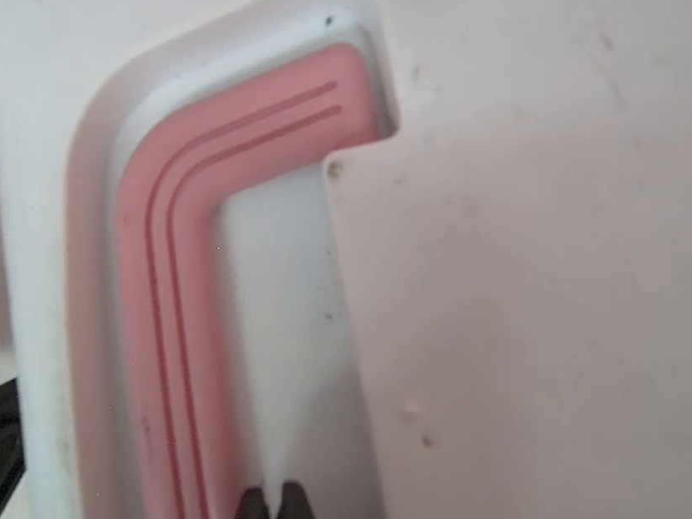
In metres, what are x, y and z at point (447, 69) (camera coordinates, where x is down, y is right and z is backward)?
(-0.030, 0.016, -0.094)

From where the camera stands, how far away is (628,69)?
3.62 inches

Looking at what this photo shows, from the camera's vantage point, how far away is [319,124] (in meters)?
0.10

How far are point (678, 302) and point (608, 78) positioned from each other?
3.3 cm

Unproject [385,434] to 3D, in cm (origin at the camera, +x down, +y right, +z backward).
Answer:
(2.5, 0.5, -9.1)

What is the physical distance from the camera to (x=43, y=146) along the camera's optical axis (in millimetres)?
98

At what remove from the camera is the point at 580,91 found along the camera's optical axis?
3.64 inches

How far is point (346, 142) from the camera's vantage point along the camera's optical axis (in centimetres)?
10.2

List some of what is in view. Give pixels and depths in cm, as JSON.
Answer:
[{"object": "pink handle", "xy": [180, 262], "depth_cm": 10.3}]

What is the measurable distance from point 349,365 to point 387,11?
0.06m

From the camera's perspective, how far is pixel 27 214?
97 millimetres

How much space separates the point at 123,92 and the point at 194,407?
0.186 feet

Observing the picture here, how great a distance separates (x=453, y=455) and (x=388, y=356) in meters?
0.02

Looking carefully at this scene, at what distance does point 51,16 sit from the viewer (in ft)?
0.32

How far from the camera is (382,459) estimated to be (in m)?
0.09
